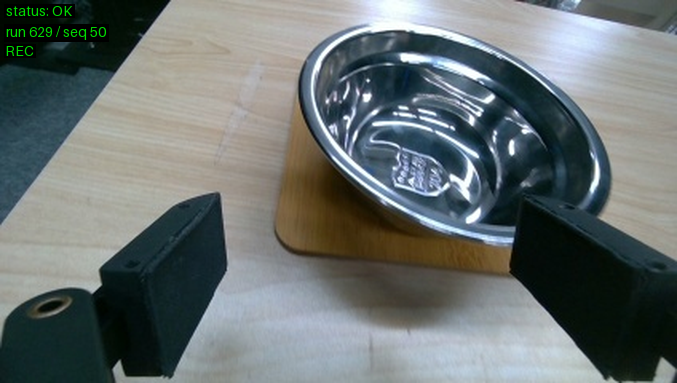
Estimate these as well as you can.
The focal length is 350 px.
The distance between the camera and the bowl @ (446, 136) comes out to 19.8 cm.
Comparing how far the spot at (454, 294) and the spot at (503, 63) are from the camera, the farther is the spot at (503, 63).
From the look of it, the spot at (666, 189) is 22.4 cm from the camera.
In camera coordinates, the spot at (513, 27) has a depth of 33.2 cm.
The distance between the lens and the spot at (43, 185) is 14.9 cm.
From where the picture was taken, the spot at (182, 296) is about 7.2 cm away.
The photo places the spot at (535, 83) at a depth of 18.2 cm.
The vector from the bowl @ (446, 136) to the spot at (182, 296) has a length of 16.6 cm.
